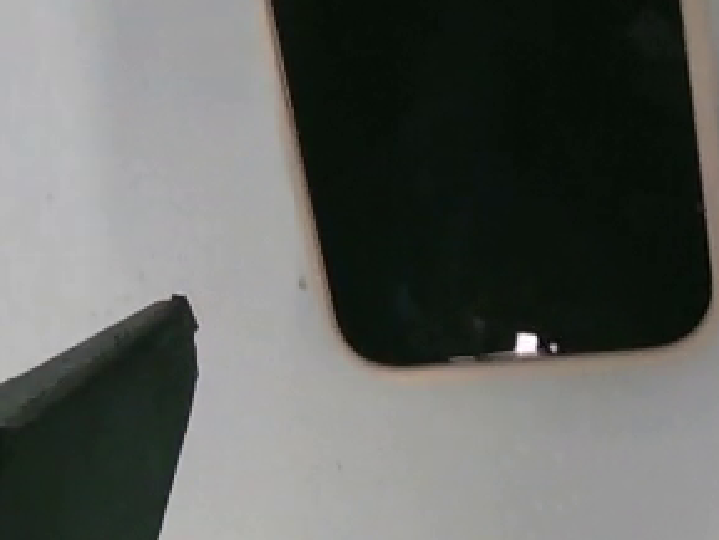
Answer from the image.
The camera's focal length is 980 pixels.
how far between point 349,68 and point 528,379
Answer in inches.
Roughly 2.7in
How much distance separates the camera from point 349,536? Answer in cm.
Roughly 21.4cm
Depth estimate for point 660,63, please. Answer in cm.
Roughly 15.7cm
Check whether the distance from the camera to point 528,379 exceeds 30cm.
No
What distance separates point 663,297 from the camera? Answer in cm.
Roughly 17.0cm
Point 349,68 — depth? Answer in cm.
Roughly 17.5cm
